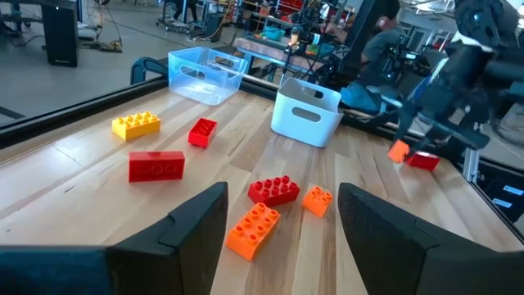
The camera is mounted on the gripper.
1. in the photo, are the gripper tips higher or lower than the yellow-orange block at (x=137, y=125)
lower
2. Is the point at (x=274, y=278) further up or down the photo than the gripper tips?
down
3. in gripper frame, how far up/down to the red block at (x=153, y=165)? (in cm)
7.0 cm down
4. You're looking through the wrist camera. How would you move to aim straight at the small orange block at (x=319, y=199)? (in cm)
6.3 cm right and 12.7 cm down
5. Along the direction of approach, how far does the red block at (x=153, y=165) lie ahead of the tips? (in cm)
approx. 19.5 cm
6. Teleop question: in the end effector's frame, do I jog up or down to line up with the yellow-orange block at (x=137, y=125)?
down
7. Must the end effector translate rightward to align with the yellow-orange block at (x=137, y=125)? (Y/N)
N
